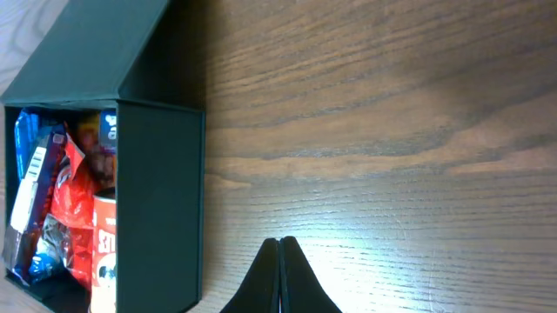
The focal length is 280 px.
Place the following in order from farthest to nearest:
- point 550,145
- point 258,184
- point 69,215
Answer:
point 69,215
point 258,184
point 550,145

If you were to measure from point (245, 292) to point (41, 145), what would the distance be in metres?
0.291

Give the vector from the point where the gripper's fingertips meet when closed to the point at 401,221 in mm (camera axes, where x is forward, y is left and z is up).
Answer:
(81, -79, -7)

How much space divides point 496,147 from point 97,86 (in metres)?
0.253

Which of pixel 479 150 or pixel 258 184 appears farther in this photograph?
pixel 258 184

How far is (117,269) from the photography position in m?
0.188

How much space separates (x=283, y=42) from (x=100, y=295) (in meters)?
0.246

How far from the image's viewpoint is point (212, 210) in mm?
252

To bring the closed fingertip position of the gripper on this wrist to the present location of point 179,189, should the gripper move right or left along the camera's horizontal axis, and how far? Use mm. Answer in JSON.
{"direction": "left", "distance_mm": 78}

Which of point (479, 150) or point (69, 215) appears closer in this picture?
point (479, 150)

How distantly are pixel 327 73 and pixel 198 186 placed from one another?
14.2 centimetres

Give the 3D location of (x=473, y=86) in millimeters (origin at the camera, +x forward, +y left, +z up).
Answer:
(156, -110, 38)

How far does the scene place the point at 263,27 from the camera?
0.221 m

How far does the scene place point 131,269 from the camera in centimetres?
19.7

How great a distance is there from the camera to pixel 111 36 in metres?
0.225

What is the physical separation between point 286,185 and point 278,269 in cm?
14.3

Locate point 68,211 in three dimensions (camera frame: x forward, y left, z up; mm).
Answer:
(254, 189, -52)

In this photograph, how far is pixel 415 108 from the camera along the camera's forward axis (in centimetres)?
17.0

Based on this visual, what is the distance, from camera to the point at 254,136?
22.8cm

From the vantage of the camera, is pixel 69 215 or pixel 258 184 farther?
pixel 69 215

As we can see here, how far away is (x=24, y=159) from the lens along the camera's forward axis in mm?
269

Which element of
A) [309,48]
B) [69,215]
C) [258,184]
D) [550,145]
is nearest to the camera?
[550,145]

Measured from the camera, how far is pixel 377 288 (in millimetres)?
184

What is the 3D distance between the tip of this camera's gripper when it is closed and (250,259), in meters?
0.150

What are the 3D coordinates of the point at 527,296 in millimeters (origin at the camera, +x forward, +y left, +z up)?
(147, -132, -74)

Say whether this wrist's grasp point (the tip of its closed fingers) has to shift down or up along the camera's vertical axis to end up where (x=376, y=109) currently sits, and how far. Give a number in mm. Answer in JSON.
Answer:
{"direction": "up", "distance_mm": 64}

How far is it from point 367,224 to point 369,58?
109 millimetres
